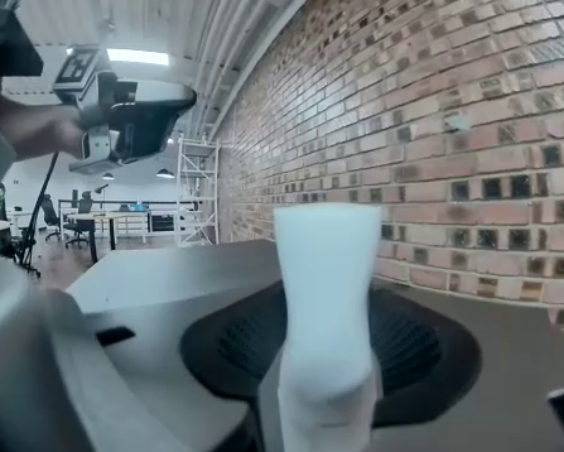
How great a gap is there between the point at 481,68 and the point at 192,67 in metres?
3.277

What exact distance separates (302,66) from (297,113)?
0.298 m

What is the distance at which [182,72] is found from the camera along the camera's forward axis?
2153 mm

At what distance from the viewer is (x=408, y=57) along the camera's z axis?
0.355 m

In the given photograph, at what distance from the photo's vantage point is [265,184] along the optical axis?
4.444 feet

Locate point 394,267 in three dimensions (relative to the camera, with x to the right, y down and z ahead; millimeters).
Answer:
(341, 142, 536)

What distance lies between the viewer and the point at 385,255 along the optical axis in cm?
56.1

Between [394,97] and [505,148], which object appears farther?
[394,97]

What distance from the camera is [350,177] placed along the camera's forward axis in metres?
0.654

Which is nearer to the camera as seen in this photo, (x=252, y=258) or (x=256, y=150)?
(x=252, y=258)

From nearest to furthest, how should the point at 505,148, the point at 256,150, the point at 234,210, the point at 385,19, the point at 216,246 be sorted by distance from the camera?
the point at 505,148
the point at 385,19
the point at 216,246
the point at 256,150
the point at 234,210

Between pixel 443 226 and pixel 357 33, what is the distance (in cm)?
82.0

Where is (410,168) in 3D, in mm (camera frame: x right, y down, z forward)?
(360, -153, 440)

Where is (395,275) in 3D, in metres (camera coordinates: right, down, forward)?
(0.343, 0.171, 0.534)

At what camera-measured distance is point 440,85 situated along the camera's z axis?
0.989 feet

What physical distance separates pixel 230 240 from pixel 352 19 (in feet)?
7.989

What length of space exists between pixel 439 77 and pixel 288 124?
2.791 ft

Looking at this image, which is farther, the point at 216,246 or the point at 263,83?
the point at 263,83

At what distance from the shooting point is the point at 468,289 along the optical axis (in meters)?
0.339

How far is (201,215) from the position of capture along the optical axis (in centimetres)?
418.1

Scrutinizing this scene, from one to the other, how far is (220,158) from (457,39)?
3.192 m

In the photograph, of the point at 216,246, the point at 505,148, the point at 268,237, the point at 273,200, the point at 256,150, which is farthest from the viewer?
the point at 256,150

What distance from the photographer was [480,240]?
0.998 ft
